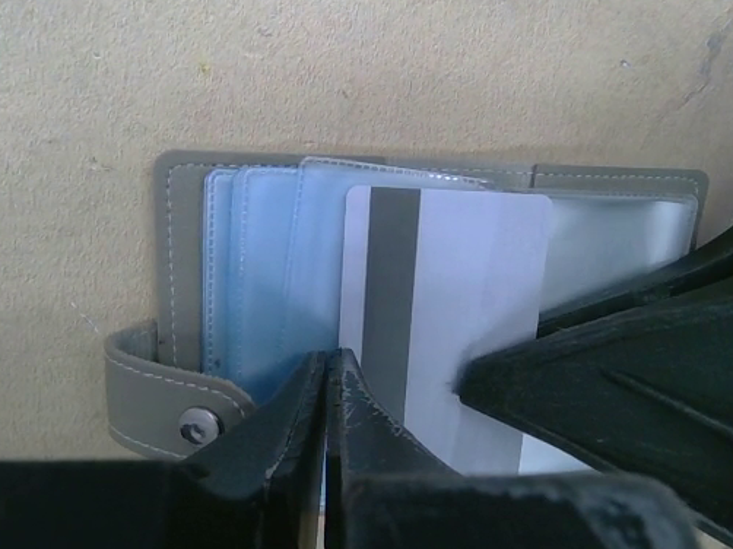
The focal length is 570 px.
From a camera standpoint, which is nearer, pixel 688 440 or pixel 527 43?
pixel 688 440

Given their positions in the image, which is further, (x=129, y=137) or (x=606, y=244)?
(x=606, y=244)

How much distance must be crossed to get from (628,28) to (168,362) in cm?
16.3

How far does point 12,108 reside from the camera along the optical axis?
4.78 inches

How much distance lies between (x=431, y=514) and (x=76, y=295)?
0.414 ft

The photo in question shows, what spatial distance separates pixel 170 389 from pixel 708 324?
12.3 cm

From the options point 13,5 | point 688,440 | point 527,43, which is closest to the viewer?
point 13,5

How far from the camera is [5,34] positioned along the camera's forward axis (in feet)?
0.39

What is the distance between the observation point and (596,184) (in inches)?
6.77

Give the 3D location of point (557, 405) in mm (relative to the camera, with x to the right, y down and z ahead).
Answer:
(48, 33, 145)

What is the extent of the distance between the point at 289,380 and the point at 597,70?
5.10 inches

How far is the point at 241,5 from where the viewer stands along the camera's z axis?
0.13 meters

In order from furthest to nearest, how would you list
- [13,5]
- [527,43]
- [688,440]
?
[527,43] > [688,440] > [13,5]

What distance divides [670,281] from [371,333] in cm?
8.0

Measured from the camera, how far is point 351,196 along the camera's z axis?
0.14 meters

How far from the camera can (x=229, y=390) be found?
126 mm

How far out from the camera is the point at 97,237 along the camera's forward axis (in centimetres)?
13.3

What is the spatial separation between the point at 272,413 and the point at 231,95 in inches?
3.13

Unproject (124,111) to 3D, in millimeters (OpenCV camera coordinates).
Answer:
(-56, -38, 129)

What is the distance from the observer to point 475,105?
0.518ft

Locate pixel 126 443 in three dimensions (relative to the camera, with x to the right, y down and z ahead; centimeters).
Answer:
(-5.7, 4.0, 13.5)

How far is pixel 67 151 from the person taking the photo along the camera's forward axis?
0.13 metres
